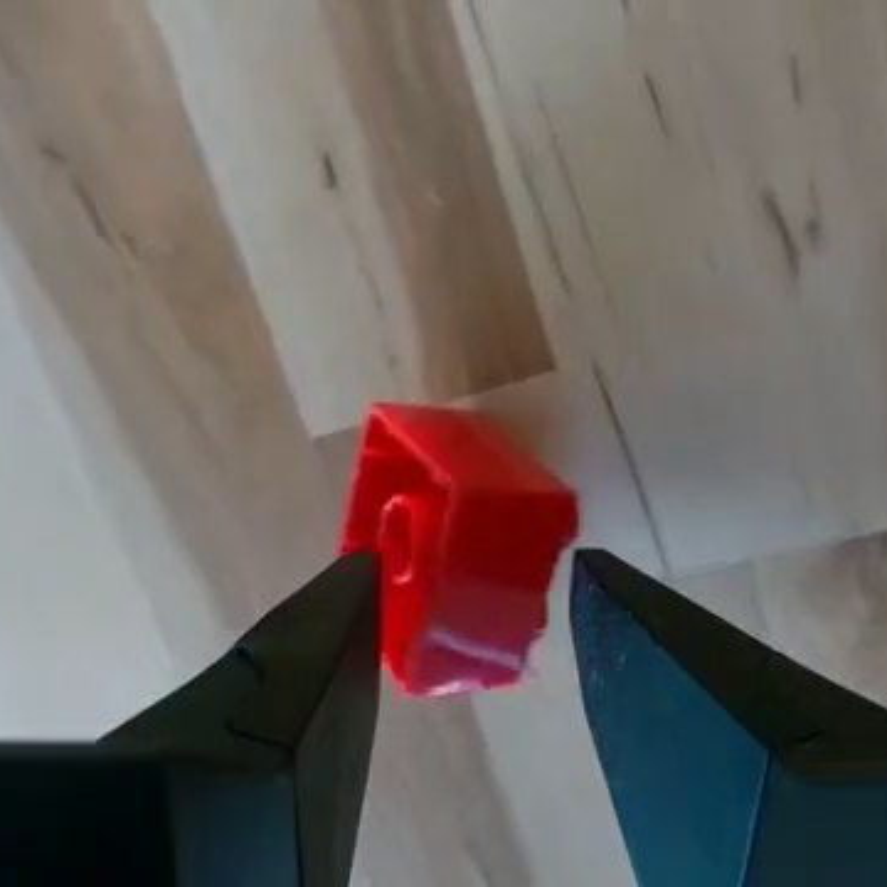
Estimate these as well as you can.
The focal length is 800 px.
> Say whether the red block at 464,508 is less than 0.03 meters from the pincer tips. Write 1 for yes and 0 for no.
1
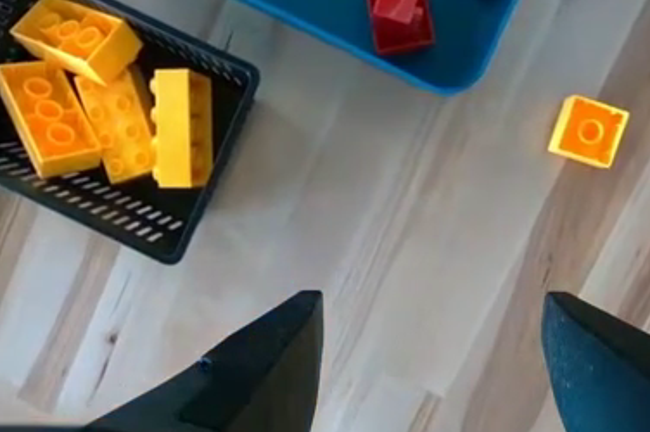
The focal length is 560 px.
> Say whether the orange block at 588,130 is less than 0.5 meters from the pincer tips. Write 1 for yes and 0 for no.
1
